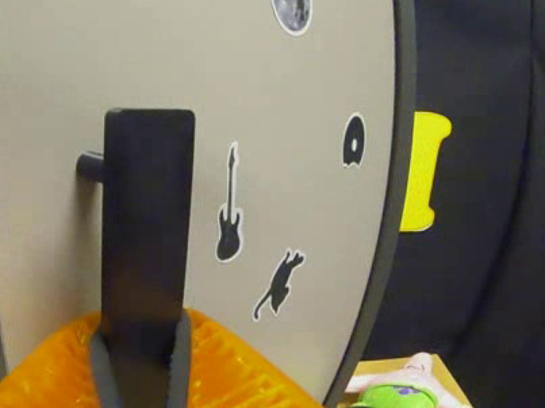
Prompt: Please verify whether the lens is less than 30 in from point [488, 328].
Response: No

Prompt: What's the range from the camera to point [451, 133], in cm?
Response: Somewhere near 98 cm.

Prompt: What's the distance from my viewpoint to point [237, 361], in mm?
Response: It's 120 mm away.

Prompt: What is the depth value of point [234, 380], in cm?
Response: 11 cm or so.

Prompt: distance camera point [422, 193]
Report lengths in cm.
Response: The camera is 101 cm from point [422, 193].

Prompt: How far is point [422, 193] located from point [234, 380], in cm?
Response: Roughly 97 cm in a straight line.

